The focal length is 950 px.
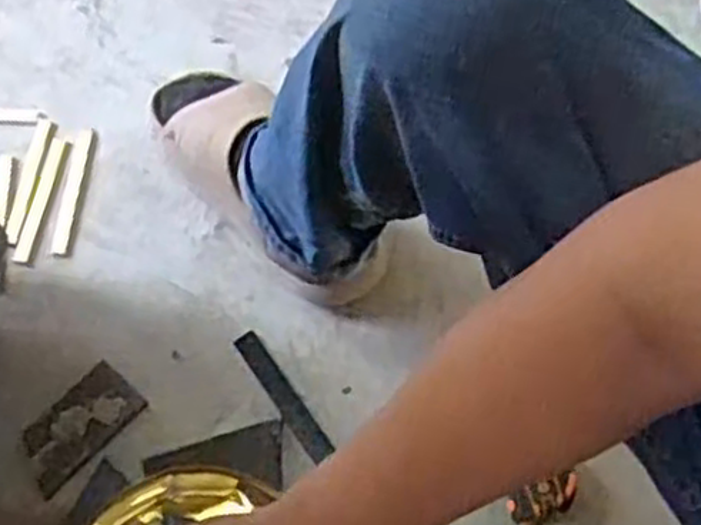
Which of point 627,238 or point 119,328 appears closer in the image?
point 627,238

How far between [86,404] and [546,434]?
0.521m

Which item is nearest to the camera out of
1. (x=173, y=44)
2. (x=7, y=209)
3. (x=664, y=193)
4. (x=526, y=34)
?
(x=664, y=193)

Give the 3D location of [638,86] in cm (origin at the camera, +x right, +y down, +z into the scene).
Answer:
(12.9, -7.9, 41.7)

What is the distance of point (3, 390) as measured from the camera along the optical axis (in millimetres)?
820

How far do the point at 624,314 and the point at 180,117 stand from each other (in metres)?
0.610

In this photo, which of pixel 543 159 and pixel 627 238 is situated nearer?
pixel 627 238

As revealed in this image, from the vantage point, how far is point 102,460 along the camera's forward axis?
0.801 m

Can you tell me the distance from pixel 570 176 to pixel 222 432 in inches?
19.32

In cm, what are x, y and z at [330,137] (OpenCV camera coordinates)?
(-1.2, -7.5, 56.5)

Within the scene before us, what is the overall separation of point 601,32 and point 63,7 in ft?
2.476

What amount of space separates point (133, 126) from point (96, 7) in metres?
0.159

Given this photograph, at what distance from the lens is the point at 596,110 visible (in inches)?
16.29

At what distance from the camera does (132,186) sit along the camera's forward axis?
3.037 feet

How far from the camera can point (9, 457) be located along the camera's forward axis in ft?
2.634

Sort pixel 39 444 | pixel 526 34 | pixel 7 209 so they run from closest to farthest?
pixel 526 34 < pixel 39 444 < pixel 7 209

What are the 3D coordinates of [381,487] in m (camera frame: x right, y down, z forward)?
(0.014, 0.102, 0.438)

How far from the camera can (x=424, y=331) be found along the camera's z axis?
859mm

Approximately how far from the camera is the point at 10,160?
92.2 cm

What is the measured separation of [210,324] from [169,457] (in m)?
0.124

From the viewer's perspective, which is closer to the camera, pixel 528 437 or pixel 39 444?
pixel 528 437

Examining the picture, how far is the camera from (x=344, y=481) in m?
0.439

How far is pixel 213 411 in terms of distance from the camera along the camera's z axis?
2.739ft
